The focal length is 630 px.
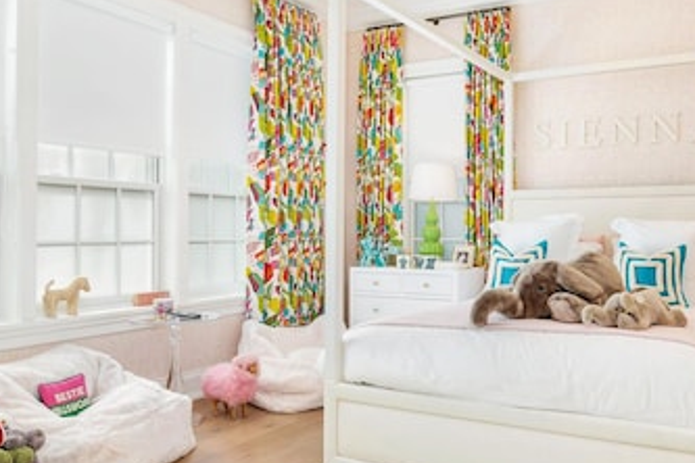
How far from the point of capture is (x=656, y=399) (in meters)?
1.88

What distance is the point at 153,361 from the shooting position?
3.79 metres

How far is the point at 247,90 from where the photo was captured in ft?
14.5

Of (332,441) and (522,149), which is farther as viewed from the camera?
(522,149)

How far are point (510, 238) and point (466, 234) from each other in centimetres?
83

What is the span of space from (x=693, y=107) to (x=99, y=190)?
137 inches

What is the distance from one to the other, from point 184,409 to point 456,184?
2353 millimetres

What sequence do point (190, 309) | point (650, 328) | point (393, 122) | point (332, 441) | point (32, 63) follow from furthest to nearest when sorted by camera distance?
point (393, 122) → point (190, 309) → point (32, 63) → point (332, 441) → point (650, 328)

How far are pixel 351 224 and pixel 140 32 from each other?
1982 mm

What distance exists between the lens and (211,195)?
427cm

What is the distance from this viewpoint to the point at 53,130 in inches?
134

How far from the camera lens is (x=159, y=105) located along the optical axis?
12.9ft

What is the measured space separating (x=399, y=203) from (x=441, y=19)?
1.37 metres

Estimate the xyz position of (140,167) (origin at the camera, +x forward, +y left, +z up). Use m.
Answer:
(3.91, 1.15, 0.37)

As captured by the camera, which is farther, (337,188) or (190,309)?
(190,309)

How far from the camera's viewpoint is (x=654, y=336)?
1979 millimetres

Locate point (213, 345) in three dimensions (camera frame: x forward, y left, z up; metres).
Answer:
(4.16, 0.80, -0.71)

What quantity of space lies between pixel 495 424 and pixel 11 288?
7.64 feet

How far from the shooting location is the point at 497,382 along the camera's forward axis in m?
2.18

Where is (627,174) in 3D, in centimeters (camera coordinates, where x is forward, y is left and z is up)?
(384, -180, 37)

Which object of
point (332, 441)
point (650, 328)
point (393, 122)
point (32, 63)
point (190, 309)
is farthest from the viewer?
point (393, 122)

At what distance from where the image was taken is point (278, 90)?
4366mm

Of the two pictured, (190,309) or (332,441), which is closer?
(332,441)
